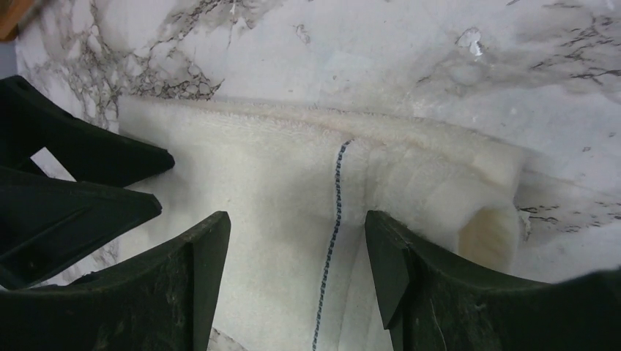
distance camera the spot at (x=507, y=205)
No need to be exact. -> 11 cm
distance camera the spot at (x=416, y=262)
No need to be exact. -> 9 cm
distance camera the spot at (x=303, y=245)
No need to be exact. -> 18 cm
